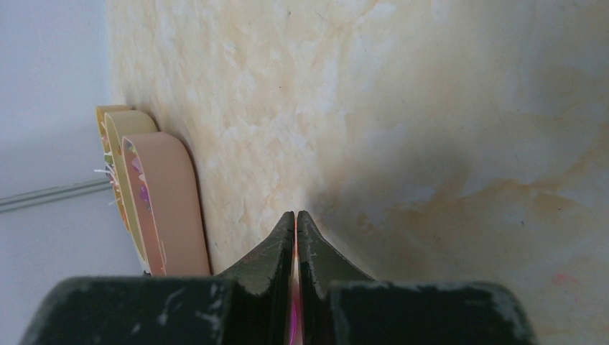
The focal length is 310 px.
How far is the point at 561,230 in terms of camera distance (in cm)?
7.3

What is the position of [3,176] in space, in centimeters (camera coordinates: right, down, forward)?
(-71.9, 0.4, 73.3)

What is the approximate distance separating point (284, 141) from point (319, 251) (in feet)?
0.251

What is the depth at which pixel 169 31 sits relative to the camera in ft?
0.841

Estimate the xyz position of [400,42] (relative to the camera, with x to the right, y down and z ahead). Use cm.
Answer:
(2.9, -4.1, 9.5)

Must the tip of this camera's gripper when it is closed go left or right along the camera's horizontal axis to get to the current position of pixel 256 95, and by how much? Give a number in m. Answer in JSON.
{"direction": "left", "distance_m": 0.023}

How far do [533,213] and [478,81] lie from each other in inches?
1.42

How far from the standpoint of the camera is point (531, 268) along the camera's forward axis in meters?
0.080

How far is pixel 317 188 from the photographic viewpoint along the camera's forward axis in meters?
0.145

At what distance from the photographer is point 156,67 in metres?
0.311

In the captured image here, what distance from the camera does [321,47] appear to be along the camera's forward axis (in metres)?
0.123

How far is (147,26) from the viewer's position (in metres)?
0.305

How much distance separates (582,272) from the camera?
0.072 metres

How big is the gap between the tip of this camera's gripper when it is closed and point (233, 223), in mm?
105

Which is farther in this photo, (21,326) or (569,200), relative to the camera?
(21,326)

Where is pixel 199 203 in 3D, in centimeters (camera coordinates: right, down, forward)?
(-10.1, 2.8, 29.6)

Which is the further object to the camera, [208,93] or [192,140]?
[192,140]

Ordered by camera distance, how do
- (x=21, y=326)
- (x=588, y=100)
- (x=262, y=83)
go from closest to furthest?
(x=588, y=100), (x=262, y=83), (x=21, y=326)

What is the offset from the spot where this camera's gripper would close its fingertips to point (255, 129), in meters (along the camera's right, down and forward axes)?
(-0.024, -0.047, 0.030)

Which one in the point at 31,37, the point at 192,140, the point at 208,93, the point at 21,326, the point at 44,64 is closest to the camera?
the point at 208,93

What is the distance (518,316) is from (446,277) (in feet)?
0.246

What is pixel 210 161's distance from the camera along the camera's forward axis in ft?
0.814

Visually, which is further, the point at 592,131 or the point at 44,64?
the point at 44,64

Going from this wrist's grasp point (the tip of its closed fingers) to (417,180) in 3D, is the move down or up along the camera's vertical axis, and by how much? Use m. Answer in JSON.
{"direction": "up", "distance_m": 0.019}

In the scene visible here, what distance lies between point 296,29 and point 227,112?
0.089 meters

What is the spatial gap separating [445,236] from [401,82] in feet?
0.166

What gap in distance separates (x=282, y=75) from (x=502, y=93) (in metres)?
0.096
